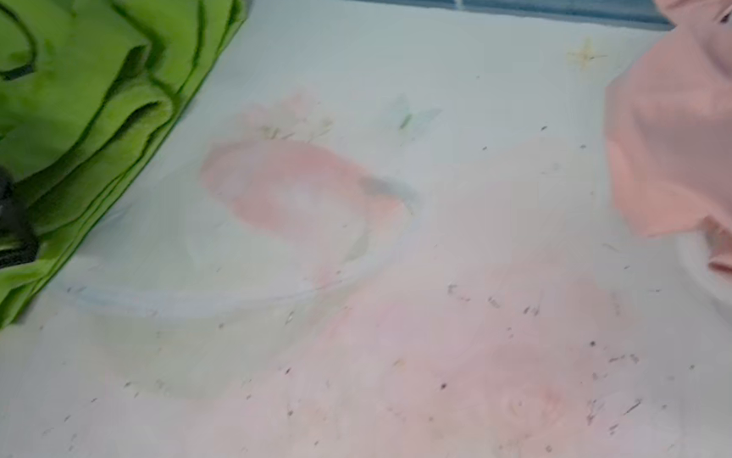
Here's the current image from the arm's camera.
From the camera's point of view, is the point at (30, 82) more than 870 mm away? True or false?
false
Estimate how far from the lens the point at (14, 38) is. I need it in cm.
approximately 54.2 cm
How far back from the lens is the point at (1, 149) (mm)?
approximately 510 mm
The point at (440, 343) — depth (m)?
approximately 0.363 m
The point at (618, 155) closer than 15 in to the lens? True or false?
true
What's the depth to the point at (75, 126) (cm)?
approximately 51.5 cm
